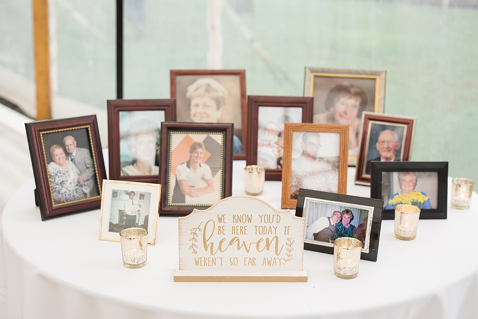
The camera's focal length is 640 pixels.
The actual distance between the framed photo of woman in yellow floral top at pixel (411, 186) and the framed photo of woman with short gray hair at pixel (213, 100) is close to 0.62 m.
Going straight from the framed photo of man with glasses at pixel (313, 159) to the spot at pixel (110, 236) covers 0.49 m.
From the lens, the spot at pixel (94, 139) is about 1.44 m away.
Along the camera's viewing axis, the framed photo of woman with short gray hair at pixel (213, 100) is 1.77 m out.
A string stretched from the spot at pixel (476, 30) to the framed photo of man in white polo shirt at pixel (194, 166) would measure 1.30 m.
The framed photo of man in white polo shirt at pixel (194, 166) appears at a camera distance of 1.41 m.
